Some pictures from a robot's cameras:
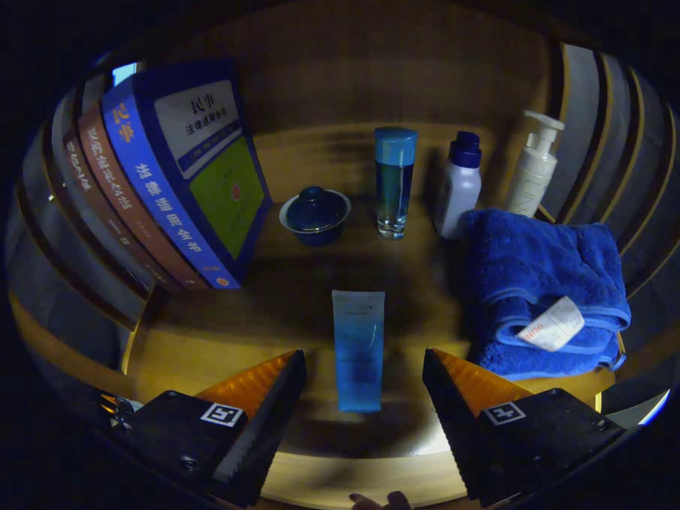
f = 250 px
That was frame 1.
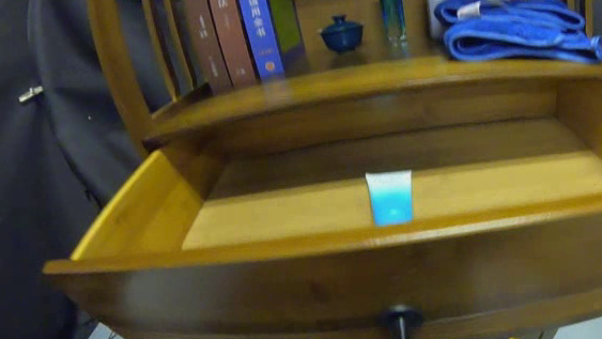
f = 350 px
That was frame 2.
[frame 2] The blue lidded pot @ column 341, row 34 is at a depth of 0.498 m.
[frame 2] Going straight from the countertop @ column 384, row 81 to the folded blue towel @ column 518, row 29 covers 0.156 m.
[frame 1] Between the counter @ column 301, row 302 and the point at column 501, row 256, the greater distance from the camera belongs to the counter @ column 301, row 302.
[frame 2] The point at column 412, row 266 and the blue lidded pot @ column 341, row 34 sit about 0.453 m from each other.
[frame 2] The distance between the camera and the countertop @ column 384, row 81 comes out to 0.319 m.
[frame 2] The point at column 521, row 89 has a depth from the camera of 0.385 m.
